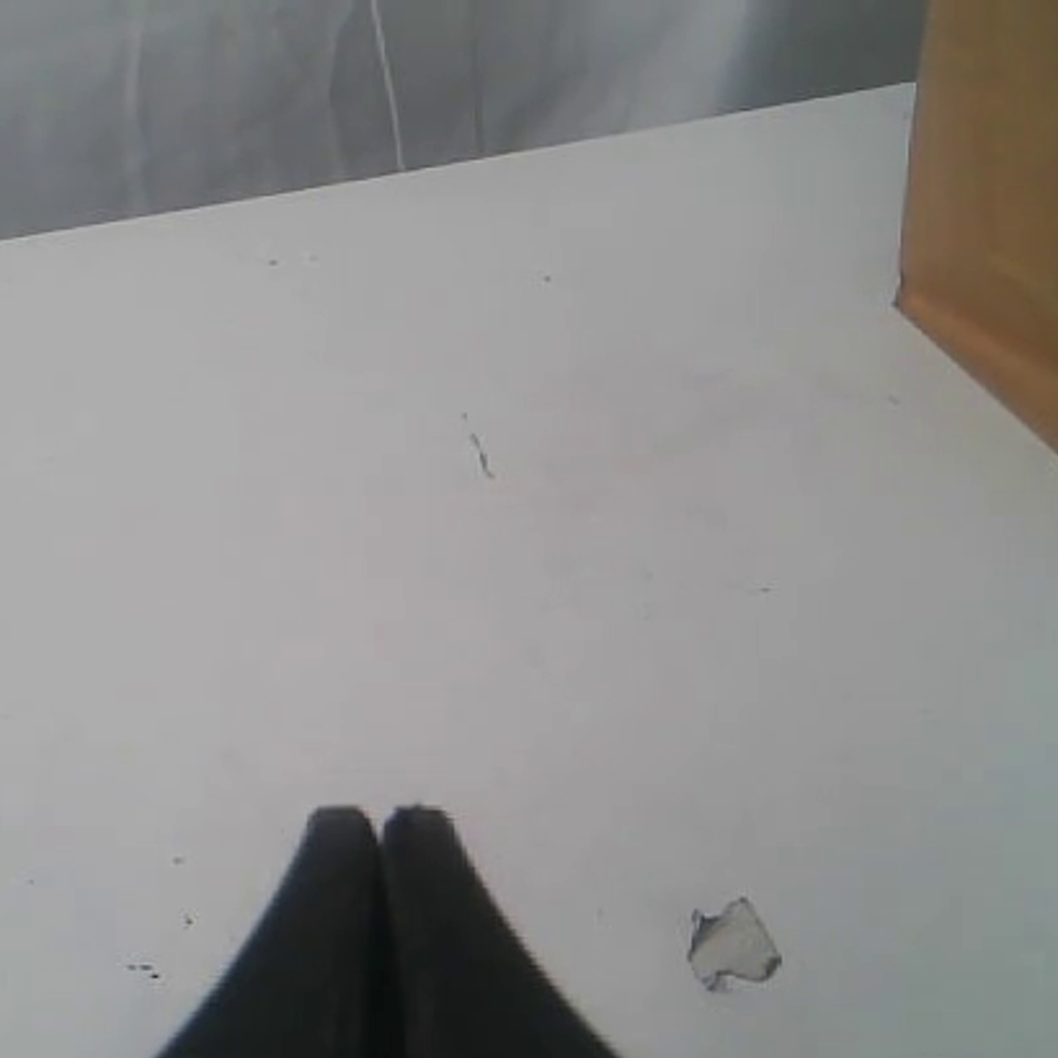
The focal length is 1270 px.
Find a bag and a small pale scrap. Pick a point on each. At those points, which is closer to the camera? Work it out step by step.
Bag: pixel (1048, 174), depth ≈ 36.8 cm
Small pale scrap: pixel (734, 943), depth ≈ 29.4 cm
Depths: 29.4 < 36.8
Closer: small pale scrap
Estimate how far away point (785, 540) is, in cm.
40.3
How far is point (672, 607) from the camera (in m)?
0.38
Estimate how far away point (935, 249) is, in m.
0.45
